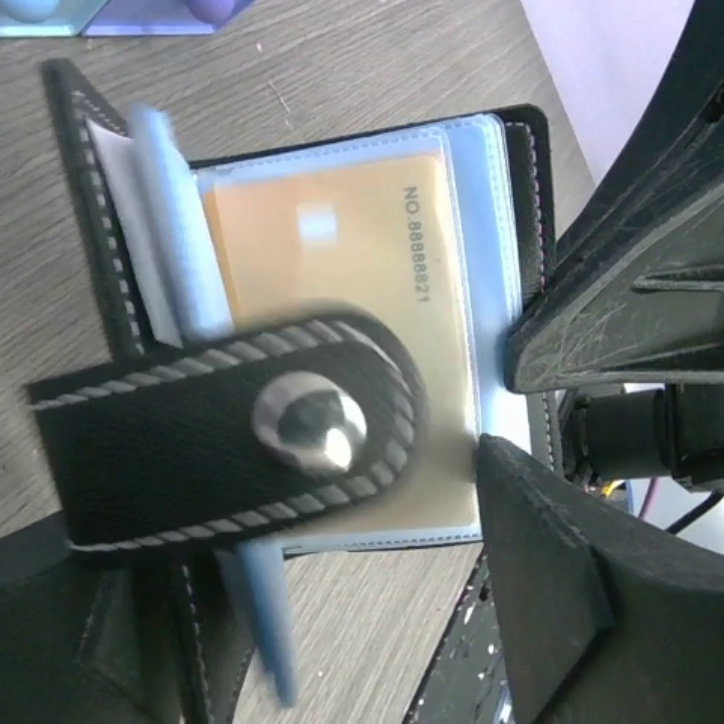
How far do the fingertips need to slide left or right to match up with the black card holder at <196, 602>? A rough figure will do. Tell me briefly. Answer: My estimate is 21 mm left.
So how far away from us is the black card holder at <196, 602> in this picture? A rough figure will do. Tell me briefly. Answer: Close to 96 mm.
